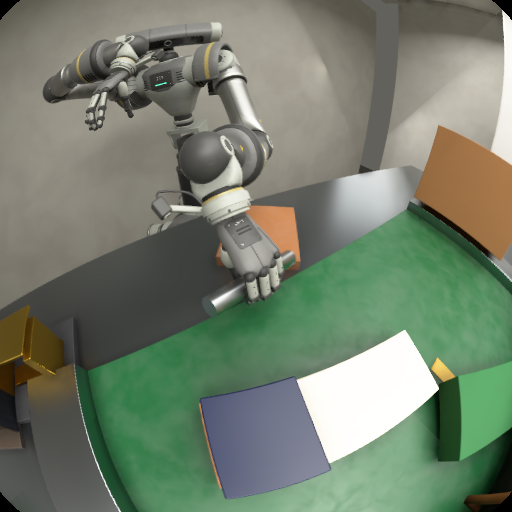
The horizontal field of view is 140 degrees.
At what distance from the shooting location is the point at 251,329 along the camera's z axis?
0.993ft

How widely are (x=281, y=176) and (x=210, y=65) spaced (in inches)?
61.31

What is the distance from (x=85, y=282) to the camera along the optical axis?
1.202 ft

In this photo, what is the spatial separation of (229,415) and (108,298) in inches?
13.62

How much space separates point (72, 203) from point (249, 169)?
141.2cm

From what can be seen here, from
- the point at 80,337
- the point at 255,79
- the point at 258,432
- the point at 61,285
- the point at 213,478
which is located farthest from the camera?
the point at 255,79

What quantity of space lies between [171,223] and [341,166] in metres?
2.22

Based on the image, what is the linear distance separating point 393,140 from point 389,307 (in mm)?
2494

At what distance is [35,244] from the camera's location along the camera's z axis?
0.92 m

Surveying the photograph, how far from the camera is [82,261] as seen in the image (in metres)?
1.25

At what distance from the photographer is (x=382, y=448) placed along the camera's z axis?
153 millimetres

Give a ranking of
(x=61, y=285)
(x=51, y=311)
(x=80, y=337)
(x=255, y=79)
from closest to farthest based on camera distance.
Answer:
(x=80, y=337) → (x=51, y=311) → (x=61, y=285) → (x=255, y=79)

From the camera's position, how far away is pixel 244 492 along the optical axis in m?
0.08

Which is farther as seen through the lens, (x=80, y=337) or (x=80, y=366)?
(x=80, y=337)

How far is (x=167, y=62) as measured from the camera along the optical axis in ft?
1.42

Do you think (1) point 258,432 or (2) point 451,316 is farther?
(2) point 451,316

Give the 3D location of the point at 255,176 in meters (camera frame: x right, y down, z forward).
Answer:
(-0.001, -0.130, 0.326)

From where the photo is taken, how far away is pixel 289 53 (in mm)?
1116

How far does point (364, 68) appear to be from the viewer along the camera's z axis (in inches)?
58.52

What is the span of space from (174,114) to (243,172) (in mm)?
578

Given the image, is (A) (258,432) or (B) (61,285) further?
(B) (61,285)

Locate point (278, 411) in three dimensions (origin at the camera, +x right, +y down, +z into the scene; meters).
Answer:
(0.018, 0.123, 0.134)

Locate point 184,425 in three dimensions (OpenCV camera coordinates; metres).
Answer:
(-0.090, 0.213, 0.192)
